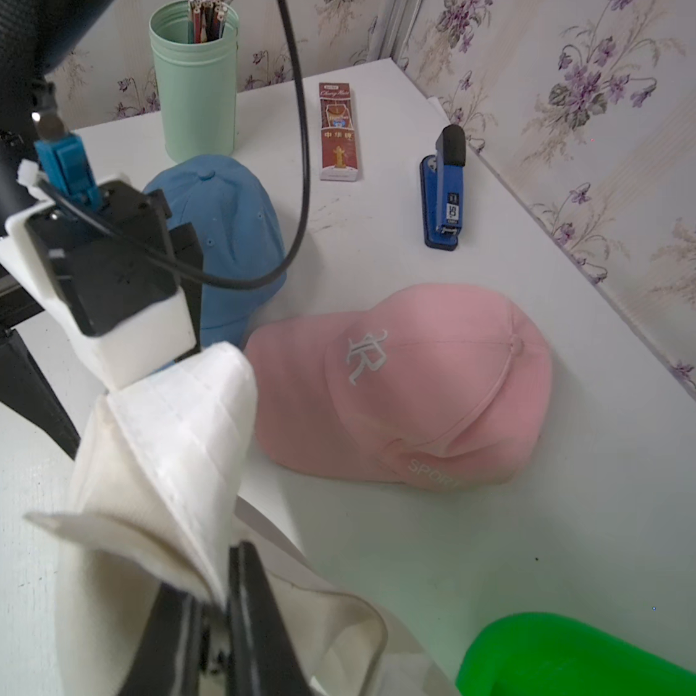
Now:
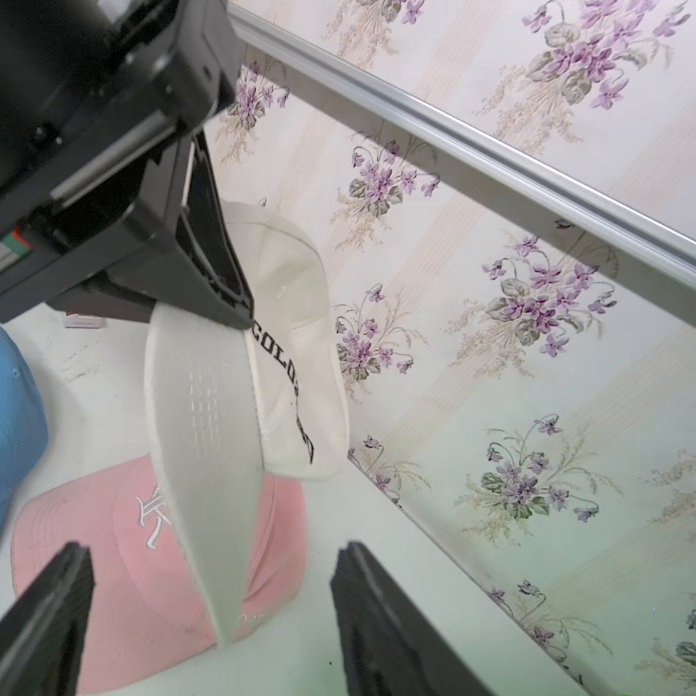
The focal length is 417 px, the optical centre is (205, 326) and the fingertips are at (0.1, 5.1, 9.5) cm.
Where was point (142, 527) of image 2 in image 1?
[347, 363]
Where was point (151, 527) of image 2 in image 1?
[354, 365]
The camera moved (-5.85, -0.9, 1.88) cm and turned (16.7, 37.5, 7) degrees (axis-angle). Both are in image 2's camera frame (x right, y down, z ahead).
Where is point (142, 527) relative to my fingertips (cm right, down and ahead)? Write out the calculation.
Same point in image 1: (347, 363)
Lens distortion: small
Corrected for the turn = (347, 363) rotated by (-16.7, -37.5, -7) degrees = (75, 495)
Disparity in x = 75 - 142 = -67 px
Pixels from centre = 75 - 205 = -130 px
Depth = (focal length * move right - pixels from centre * move ahead) / disparity = (417 * (-5.85) - (-130) * 1.88) / (-67) = (-2439.45 - (-244.4)) / (-67) = -2195.05 / (-67) = 32.8 cm
Right of the camera ~ -5.0 cm
Down from the camera ~ 14.7 cm
Offset = (right, down, depth) - fingertips = (-5.0, 14.7, 32.8) - (0.1, 5.1, 9.5) = (-5.1, 9.6, 23.3) cm
Between the fingers? no
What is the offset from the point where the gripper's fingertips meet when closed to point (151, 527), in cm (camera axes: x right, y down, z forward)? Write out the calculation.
Same point in image 1: (354, 365)
Lens distortion: small
Corrected for the turn = (354, 365) rotated by (-16.7, -37.5, -7) degrees = (82, 495)
Disparity in x = 82 - 151 = -69 px
Pixels from centre = 82 - 205 = -123 px
Depth = (focal length * move right - pixels from centre * move ahead) / disparity = (417 * (-5.85) - (-123) * 1.88) / (-69) = (-2439.45 - (-231.24)) / (-69) = -2208.21 / (-69) = 32.0 cm
Right of the camera ~ -4.2 cm
Down from the camera ~ 14.4 cm
Offset = (right, down, depth) - fingertips = (-4.2, 14.4, 32.0) - (0.1, 5.1, 9.5) = (-4.3, 9.3, 22.5) cm
Between the fingers? no
